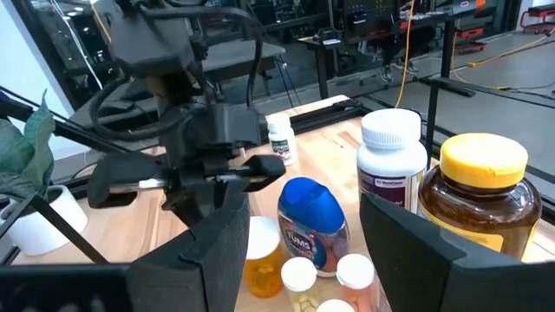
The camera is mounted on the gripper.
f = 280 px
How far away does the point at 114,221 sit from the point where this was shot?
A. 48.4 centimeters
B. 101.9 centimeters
A
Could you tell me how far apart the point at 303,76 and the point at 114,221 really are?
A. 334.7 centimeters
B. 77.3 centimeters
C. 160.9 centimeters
A
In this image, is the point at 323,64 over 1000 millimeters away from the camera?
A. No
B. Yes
B
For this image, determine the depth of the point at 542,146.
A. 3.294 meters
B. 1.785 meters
B
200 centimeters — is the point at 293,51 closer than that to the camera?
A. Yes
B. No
B
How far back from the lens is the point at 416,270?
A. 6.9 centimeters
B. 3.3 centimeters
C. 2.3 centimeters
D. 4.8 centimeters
A
